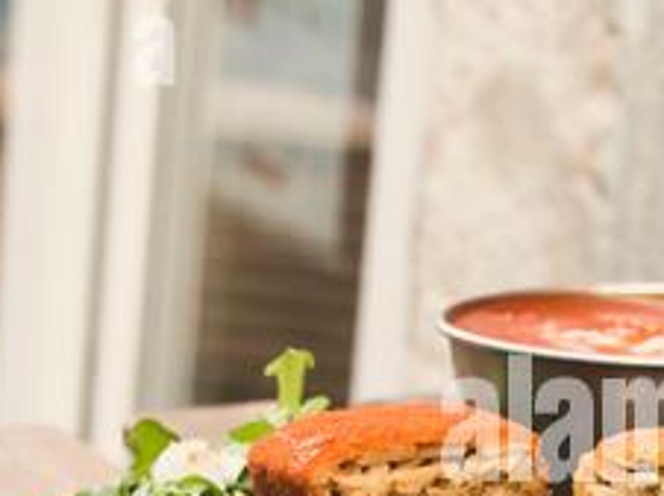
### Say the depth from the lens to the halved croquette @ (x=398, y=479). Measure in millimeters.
932 mm.

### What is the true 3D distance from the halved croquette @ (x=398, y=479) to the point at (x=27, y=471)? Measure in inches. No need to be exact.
10 in.

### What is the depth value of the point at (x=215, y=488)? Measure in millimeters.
978 mm.

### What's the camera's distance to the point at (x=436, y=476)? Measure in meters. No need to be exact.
0.93 m.

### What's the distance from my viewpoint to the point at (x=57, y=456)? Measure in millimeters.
1177 mm.

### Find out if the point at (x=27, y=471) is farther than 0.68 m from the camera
Yes.

